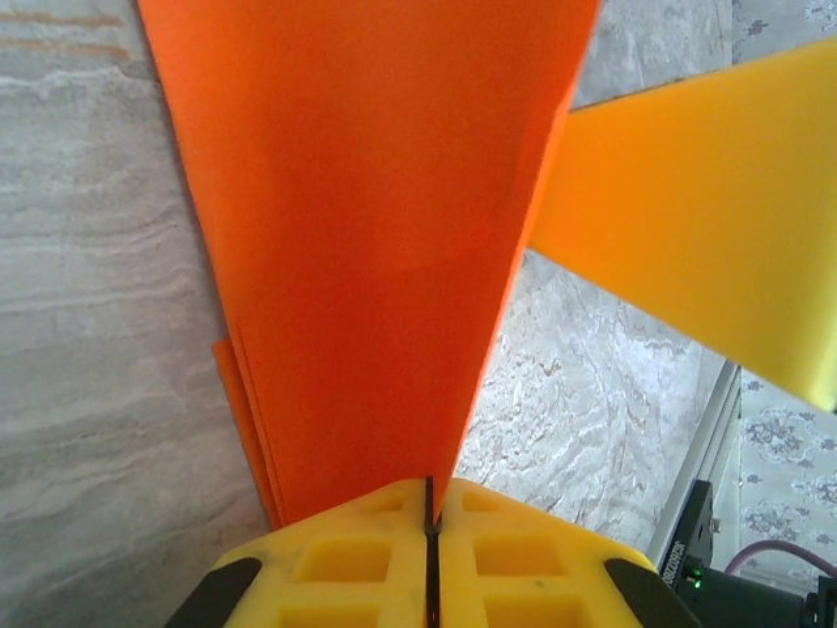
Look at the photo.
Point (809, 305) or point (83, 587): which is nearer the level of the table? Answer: Point (83, 587)
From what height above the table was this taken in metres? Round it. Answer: 0.07 m
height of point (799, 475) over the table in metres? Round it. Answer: 0.06 m
